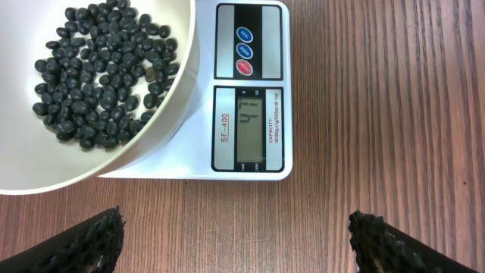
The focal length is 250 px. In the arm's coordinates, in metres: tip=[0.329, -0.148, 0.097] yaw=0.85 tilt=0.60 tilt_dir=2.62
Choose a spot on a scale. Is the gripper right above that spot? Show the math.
Scale: at (229, 144)
Going straight down, the gripper lands at: (259, 196)
Error right in the picture ~ -0.022 m
Error up in the picture ~ 0.040 m
Picture right, in the arm's axes = (cos(yaw), sin(yaw)) = (cos(0.85), sin(0.85)) = (0.660, 0.751)
Picture up, in the arm's axes = (-sin(yaw), cos(yaw)) = (-0.751, 0.660)
Move = error right * picture right + error up * picture up = -0.022 * (0.660, 0.751) + 0.040 * (-0.751, 0.660) = (-0.045, 0.010) m
Target = tip + move = (0.329, -0.148) + (-0.045, 0.010) = (0.284, -0.138) m
Length of the move = sqrt((-0.045)**2 + 0.010**2) = 0.046 m
Lined up (within 0.02 m)? 0.046 >= 0.02, so no
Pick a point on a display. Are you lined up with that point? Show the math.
Display: at (250, 105)
Going straight down, the gripper lands at: (259, 196)
Error right in the picture ~ -0.007 m
Error up in the picture ~ 0.072 m
Picture right, in the arm's axes = (cos(yaw), sin(yaw)) = (cos(0.85), sin(0.85)) = (0.660, 0.751)
Picture up, in the arm's axes = (-sin(yaw), cos(yaw)) = (-0.751, 0.660)
Move = error right * picture right + error up * picture up = -0.007 * (0.660, 0.751) + 0.072 * (-0.751, 0.660) = (-0.059, 0.042) m
Target = tip + move = (0.329, -0.148) + (-0.059, 0.042) = (0.270, -0.106) m
Length of the move = sqrt((-0.059)**2 + 0.042**2) = 0.072 m
Lined up (within 0.02 m)? 0.072 >= 0.02, so no
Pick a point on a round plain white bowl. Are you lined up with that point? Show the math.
Round plain white bowl: at (44, 164)
Going straight down, the gripper lands at: (259, 196)
Error right in the picture ~ -0.137 m
Error up in the picture ~ 0.022 m
Picture right, in the arm's axes = (cos(yaw), sin(yaw)) = (cos(0.85), sin(0.85)) = (0.660, 0.751)
Picture up, in the arm's axes = (-sin(yaw), cos(yaw)) = (-0.751, 0.660)
Move = error right * picture right + error up * picture up = -0.137 * (0.660, 0.751) + 0.022 * (-0.751, 0.660) = (-0.107, -0.088) m
Target = tip + move = (0.329, -0.148) + (-0.107, -0.088) = (0.222, -0.236) m
Length of the move = sqrt((-0.107)**2 + (-0.088)**2) = 0.139 m
Lined up (within 0.02 m)? 0.139 >= 0.02, so no
